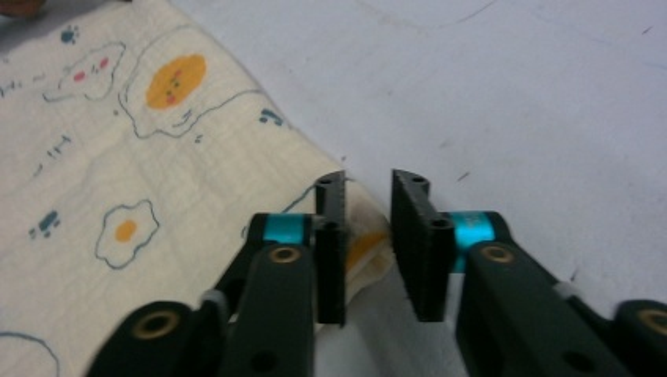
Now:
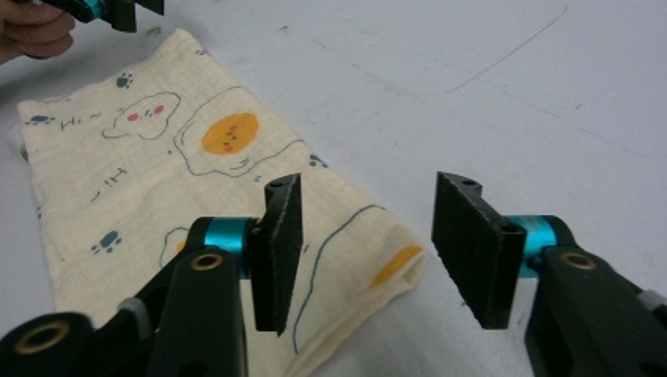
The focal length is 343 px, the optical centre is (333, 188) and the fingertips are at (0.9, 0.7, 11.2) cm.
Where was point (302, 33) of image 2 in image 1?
out of view
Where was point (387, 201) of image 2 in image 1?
[357, 168]
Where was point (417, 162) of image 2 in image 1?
[415, 117]
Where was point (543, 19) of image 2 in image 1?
out of view
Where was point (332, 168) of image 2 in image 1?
[295, 128]
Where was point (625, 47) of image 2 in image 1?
out of view
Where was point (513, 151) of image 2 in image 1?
[545, 98]
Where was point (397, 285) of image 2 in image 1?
[362, 275]
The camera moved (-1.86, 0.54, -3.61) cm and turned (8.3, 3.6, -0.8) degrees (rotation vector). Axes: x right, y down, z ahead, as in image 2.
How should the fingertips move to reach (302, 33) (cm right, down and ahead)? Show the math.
Same point in image 1: out of view, so can't triangulate
Estimated depth: about 27.9 cm
Right of the camera = (x - centre x) * depth / focal length = (302 - 333) * 27.9 / 343 = -2.5 cm
Down from the camera = (y - centre y) * depth / focal length = (33 - 188) * 27.9 / 343 = -12.6 cm
From the fingertips = (right, down, depth) - fingertips = (-2.5, -12.6, 27.9) - (0.9, 0.7, 11.2) = (-3.4, -13.3, 16.7) cm
Would the fingertips close on that exact spot? no
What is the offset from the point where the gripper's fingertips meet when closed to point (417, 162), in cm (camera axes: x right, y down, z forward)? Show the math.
Same point in image 1: (415, 117)
Lens distortion: small
Corrected for the turn = (415, 117) rotated by (-8.3, -3.6, 0.8) degrees = (392, 169)
Parallax in x = 392 - 417 = -25 px
Pixels from centre = 392 - 333 = 59 px
Depth = (focal length * move right - pixels from centre * move ahead) / parallax = (343 * (-1.86) - 59 * (-3.61)) / (-25) = (-637.98 - (-212.99)) / (-25) = -424.99 / (-25) = 17.0 cm
Right of the camera = (x - centre x) * depth / focal length = (417 - 333) * 17.0 / 343 = 4.2 cm
Down from the camera = (y - centre y) * depth / focal length = (162 - 188) * 17.0 / 343 = -1.3 cm
From the fingertips = (right, down, depth) - fingertips = (4.2, -1.3, 17.0) - (0.9, 0.7, 11.2) = (3.3, -2.0, 5.8) cm
Would the fingertips close on that exact spot? no
